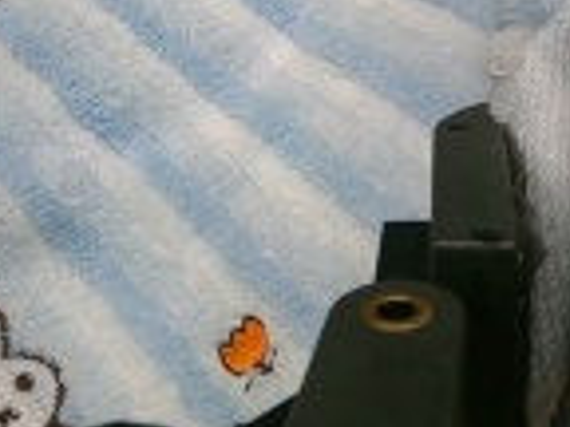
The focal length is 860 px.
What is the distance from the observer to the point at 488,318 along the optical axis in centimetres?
7.8

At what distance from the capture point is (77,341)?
0.134 meters

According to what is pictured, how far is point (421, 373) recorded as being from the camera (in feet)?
0.210

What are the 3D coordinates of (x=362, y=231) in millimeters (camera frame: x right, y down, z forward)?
(12, 3, 130)

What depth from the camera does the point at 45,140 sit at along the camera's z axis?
15.6 centimetres

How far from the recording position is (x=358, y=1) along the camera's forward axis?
163 millimetres

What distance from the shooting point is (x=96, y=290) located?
5.49 inches

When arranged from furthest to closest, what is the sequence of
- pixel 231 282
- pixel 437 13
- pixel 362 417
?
pixel 437 13, pixel 231 282, pixel 362 417

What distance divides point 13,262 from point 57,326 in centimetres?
1.4

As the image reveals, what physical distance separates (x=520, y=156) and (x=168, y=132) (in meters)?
0.079

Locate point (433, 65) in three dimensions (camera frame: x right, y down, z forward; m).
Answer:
(0.026, -0.026, 0.146)

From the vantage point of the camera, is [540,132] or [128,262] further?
[128,262]

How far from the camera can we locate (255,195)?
0.473ft

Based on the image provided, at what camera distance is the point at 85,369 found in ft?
0.431

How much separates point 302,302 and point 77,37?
75 mm

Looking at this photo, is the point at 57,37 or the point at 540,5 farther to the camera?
the point at 57,37

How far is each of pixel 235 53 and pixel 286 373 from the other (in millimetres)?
70

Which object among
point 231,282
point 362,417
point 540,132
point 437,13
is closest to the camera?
point 362,417

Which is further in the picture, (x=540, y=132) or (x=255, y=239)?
(x=255, y=239)

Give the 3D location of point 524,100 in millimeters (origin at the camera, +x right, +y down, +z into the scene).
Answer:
(29, -14, 101)

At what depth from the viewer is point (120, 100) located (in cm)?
16.3

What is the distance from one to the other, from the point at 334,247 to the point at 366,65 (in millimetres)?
41

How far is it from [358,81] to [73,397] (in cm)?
6.8
